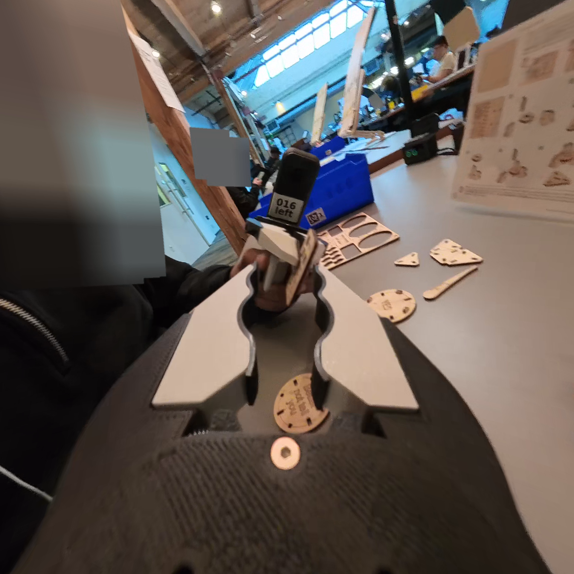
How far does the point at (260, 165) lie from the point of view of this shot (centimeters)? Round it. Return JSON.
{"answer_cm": 310}
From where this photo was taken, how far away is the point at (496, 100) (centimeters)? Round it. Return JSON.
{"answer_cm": 27}
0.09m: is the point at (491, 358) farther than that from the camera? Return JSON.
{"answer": true}
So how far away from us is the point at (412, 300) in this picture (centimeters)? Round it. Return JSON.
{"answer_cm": 24}
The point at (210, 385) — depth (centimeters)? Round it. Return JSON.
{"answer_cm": 7}
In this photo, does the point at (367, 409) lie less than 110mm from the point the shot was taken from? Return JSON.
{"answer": true}
